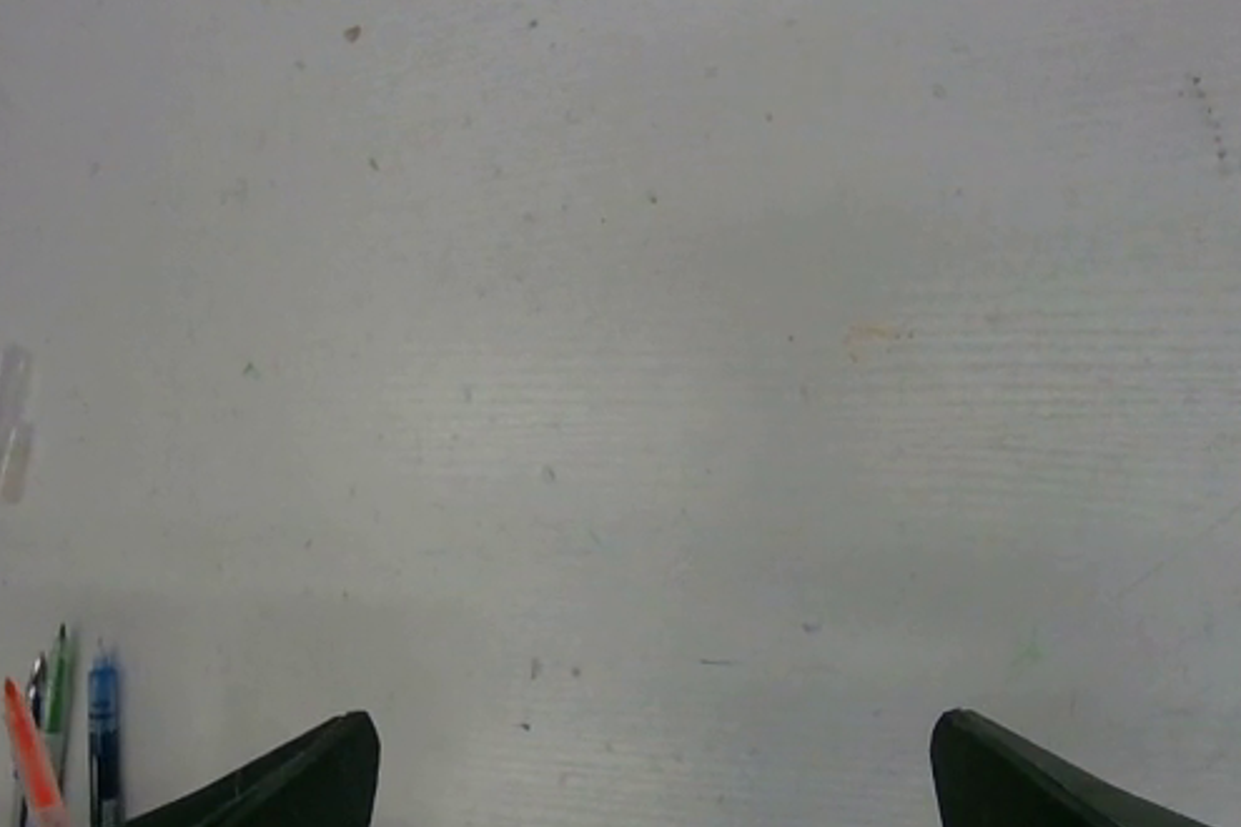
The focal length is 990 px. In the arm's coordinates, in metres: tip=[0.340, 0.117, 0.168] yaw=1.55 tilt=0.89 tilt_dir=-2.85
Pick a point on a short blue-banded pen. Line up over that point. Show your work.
Short blue-banded pen: at (104, 672)
Where the gripper would land: (845, 597)
Offset right in the picture ≈ -0.297 m
Offset up in the picture ≈ -0.038 m
Picture right, in the arm's axes = (cos(yaw), sin(yaw)) = (cos(1.55), sin(1.55)) = (0.021, 1.000)
Picture up, in the arm's axes = (-sin(yaw), cos(yaw)) = (-1.000, 0.021)
Move = offset right × picture right + offset up × picture up = -0.297 × (0.021, 1.000) + (-0.038) × (-1.000, 0.021) = (0.032, -0.298) m
Goal = tip + move = (0.340, 0.117) + (0.032, -0.298) = (0.372, -0.181) m
Length of the move = √(0.032² + (-0.298)²) = 0.300 m
Lined up before moving (within 0.02 m)? 0.300 ≥ 0.02, so no
